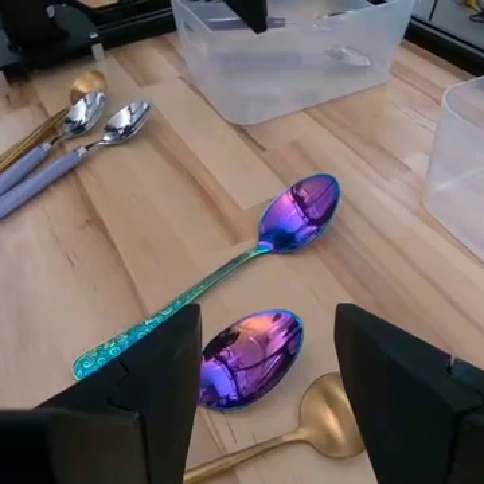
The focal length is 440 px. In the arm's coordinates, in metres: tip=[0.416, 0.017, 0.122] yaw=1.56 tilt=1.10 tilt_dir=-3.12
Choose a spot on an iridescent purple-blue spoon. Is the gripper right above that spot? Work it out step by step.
Iridescent purple-blue spoon: at (250, 359)
Spot straight below the gripper: (273, 470)
Gap right in the picture: about -0.008 m
Gap up in the picture: about 0.044 m
Picture right, in the arm's axes = (cos(yaw), sin(yaw)) = (cos(1.56), sin(1.56)) = (0.011, 1.000)
Picture up, in the arm's axes = (-sin(yaw), cos(yaw)) = (-1.000, 0.011)
Move = gap right * picture right + gap up * picture up = -0.008 * (0.011, 1.000) + 0.044 * (-1.000, 0.011) = (-0.044, -0.008) m
New position = tip + move = (0.416, 0.017) + (-0.044, -0.008) = (0.372, 0.009) m
Length of the move = sqrt((-0.044)^2 + (-0.008)^2) = 0.045 m
Lined up (within 0.02 m)? 0.045 >= 0.02, so no
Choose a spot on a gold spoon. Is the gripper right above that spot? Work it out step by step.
Gold spoon: at (307, 420)
Spot straight below the gripper: (273, 470)
Gap right in the picture: about 0.018 m
Gap up in the picture: about 0.020 m
Picture right, in the arm's axes = (cos(yaw), sin(yaw)) = (cos(1.56), sin(1.56)) = (0.011, 1.000)
Picture up, in the arm's axes = (-sin(yaw), cos(yaw)) = (-1.000, 0.011)
Move = gap right * picture right + gap up * picture up = 0.018 * (0.011, 1.000) + 0.020 * (-1.000, 0.011) = (-0.020, 0.018) m
New position = tip + move = (0.416, 0.017) + (-0.020, 0.018) = (0.396, 0.035) m
Length of the move = sqrt((-0.020)^2 + 0.018^2) = 0.027 m
Lined up (within 0.02 m)? 0.027 >= 0.02, so no
